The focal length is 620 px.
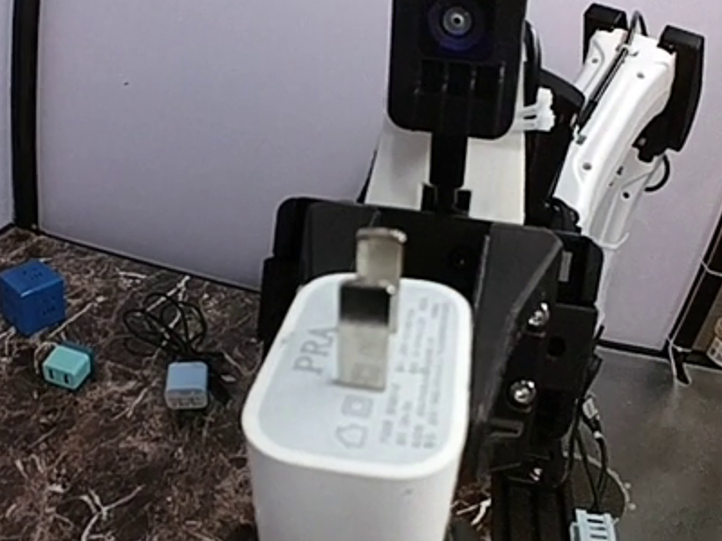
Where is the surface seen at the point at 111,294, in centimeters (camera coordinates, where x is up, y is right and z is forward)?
(-3.4, -31.4, 73.8)

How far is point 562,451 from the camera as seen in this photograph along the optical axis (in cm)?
62.5

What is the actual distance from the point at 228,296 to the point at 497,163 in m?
0.65

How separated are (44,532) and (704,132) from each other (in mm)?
839

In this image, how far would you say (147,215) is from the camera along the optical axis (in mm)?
877

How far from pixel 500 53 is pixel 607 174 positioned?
22.2 centimetres

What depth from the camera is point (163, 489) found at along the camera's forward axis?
0.51 meters

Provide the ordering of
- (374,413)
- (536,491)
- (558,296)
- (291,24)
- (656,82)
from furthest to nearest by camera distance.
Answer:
(291,24) > (536,491) > (656,82) > (558,296) > (374,413)

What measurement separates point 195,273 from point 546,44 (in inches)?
23.15

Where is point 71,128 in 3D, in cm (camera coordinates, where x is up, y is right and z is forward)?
(20.6, -43.2, 83.6)

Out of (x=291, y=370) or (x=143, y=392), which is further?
(x=143, y=392)

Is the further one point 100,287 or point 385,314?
point 100,287

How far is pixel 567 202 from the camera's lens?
0.33 metres

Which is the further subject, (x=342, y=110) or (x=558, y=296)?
(x=342, y=110)

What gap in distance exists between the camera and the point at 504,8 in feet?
0.49

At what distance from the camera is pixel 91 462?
507 millimetres

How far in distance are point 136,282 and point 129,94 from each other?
0.861 ft

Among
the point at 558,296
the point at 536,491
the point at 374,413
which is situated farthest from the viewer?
the point at 536,491

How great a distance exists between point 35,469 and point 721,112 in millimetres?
858

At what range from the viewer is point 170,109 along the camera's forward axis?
31.33 inches

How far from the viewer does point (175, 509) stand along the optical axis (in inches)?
19.20

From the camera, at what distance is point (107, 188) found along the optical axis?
869 mm

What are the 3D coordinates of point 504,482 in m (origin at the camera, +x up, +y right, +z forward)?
(-0.213, 0.143, 0.586)
